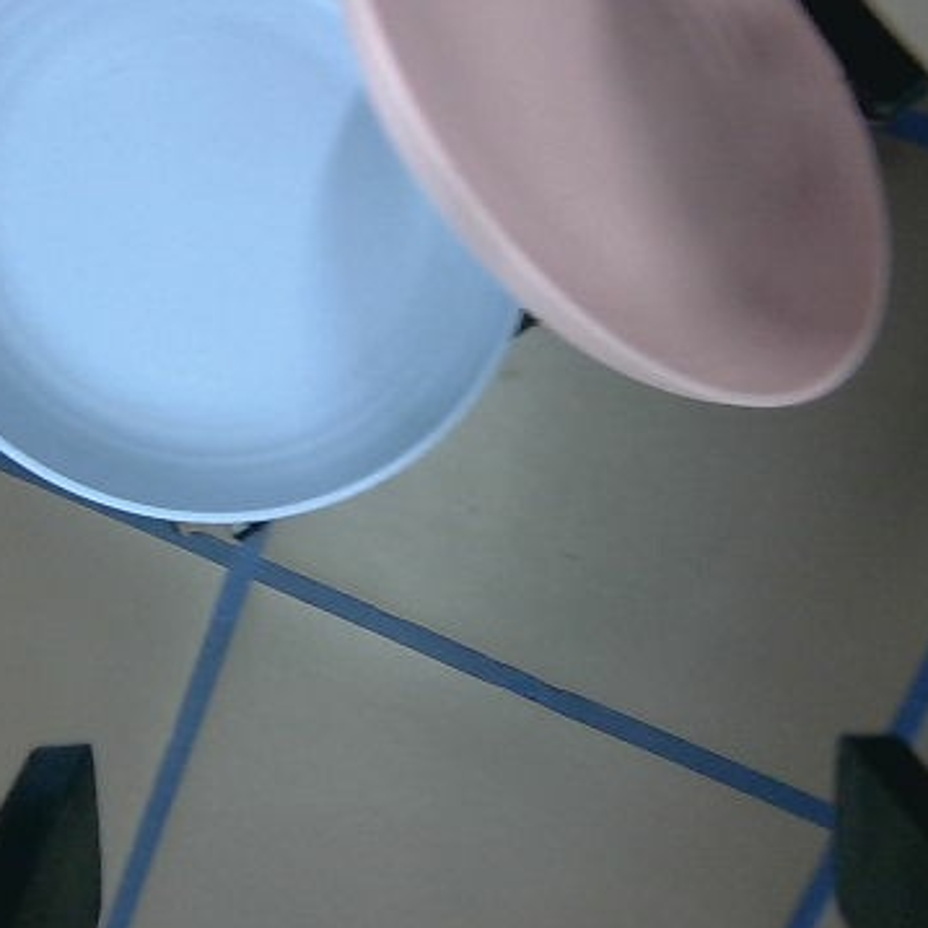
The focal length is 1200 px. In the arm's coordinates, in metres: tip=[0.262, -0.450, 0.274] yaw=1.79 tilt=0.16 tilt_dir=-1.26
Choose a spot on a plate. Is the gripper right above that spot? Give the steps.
Plate: pixel (159, 257)
Where the gripper would land: (529, 393)
Offset right in the image ~ -0.116 m
Offset up in the image ~ 0.055 m
Image right, in the arm's axes = (cos(yaw), sin(yaw)) = (cos(1.79), sin(1.79)) = (-0.217, 0.976)
Image up, in the arm's axes = (-sin(yaw), cos(yaw)) = (-0.976, -0.217)
Move = offset right * image right + offset up * image up = -0.116 * (-0.217, 0.976) + 0.055 * (-0.976, -0.217) = (-0.029, -0.125) m
Target = tip + move = (0.262, -0.450) + (-0.029, -0.125) = (0.233, -0.575) m
Distance to move = sqrt((-0.029)**2 + (-0.125)**2) = 0.128 m
Lined up (within 0.02 m)? 0.128 >= 0.02, so no
